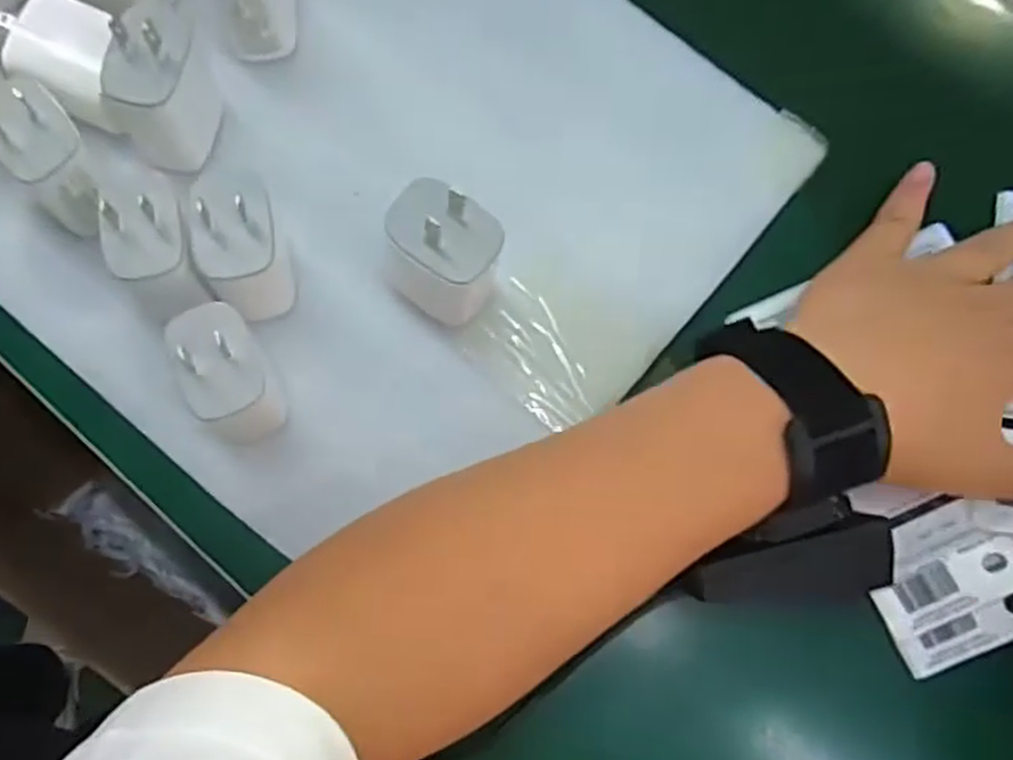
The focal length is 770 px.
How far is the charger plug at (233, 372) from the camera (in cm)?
28.7
